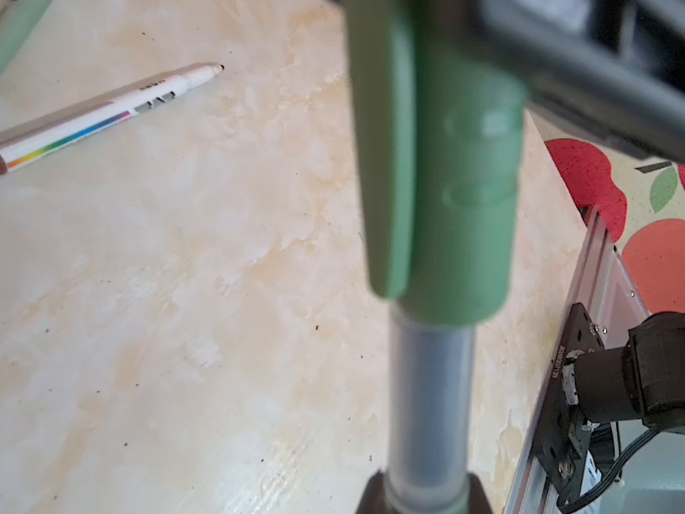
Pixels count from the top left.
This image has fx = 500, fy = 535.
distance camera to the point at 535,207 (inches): 21.5
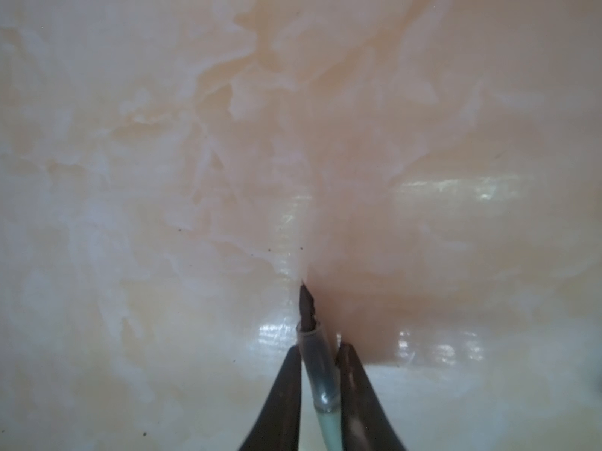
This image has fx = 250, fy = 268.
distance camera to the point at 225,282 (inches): 4.0
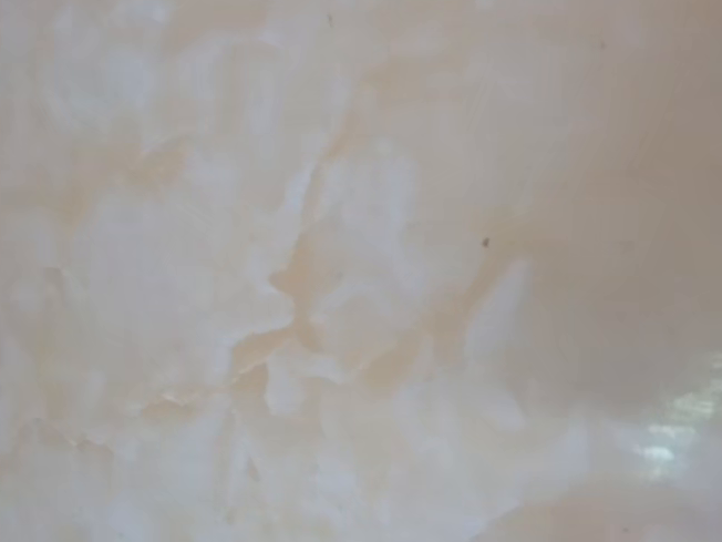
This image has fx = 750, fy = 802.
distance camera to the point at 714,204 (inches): 4.0
